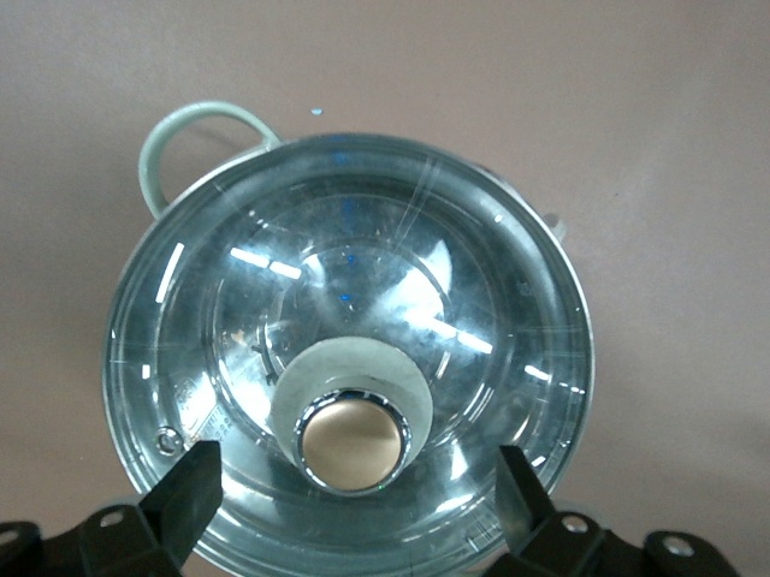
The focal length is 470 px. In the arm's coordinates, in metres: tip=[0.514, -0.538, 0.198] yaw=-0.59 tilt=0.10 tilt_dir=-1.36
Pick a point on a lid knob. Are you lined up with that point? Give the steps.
Lid knob: at (351, 441)
Going straight down, the gripper lands at: (359, 458)
Offset right in the image ≈ -0.002 m
Offset up in the image ≈ 0.007 m
Image right, in the arm's axes = (cos(yaw), sin(yaw)) = (cos(-0.59), sin(-0.59)) = (0.831, -0.556)
Image up, in the arm's axes = (-sin(yaw), cos(yaw)) = (0.556, 0.831)
Move = offset right × image right + offset up × image up = -0.002 × (0.831, -0.556) + 0.007 × (0.556, 0.831) = (0.002, 0.007) m
New position = tip + move = (0.514, -0.538) + (0.002, 0.007) = (0.516, -0.531) m
Distance to move = √(0.002² + 0.007²) = 0.007 m
Lined up (within 0.02 m)? 0.007 < 0.02, so yes
